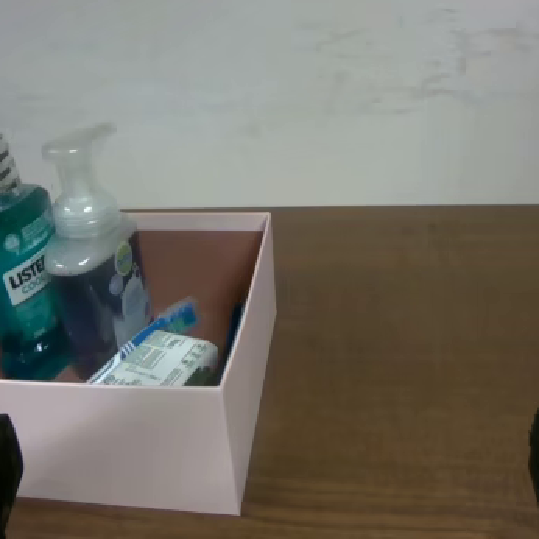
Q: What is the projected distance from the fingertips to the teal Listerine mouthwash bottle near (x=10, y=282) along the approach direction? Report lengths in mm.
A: 213 mm
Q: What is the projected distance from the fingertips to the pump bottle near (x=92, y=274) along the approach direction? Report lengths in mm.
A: 222 mm
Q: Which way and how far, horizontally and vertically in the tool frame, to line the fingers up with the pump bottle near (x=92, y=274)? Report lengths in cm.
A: left 11.2 cm / down 7.6 cm
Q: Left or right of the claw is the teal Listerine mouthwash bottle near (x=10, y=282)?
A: left
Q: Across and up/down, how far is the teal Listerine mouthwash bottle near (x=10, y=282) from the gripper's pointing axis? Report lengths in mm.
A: left 162 mm / down 78 mm
